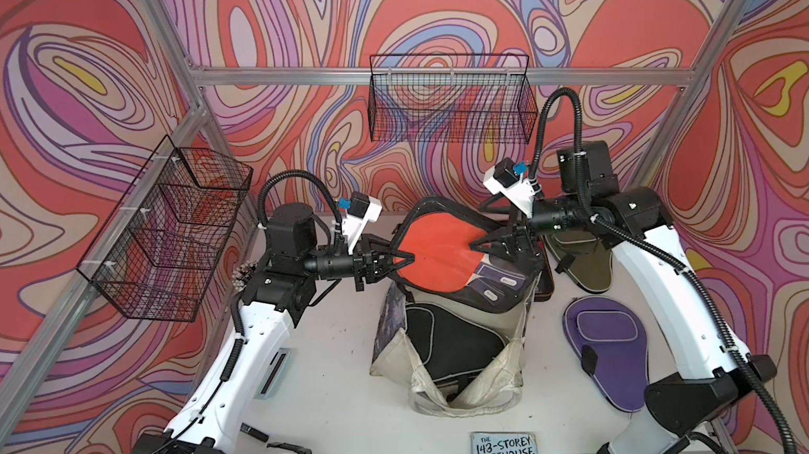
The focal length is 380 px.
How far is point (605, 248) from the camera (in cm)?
51.2
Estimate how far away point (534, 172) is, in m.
0.552
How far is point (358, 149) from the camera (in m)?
1.088
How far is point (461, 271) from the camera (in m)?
0.670
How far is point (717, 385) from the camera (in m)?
0.413
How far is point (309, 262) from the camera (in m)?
0.592
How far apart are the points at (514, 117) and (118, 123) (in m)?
0.817
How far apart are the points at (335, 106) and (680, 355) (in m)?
0.901
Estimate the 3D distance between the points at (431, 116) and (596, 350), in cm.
72.0
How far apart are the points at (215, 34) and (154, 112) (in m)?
0.219
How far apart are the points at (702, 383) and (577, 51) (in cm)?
76.8
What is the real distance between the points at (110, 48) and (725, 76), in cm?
124.4
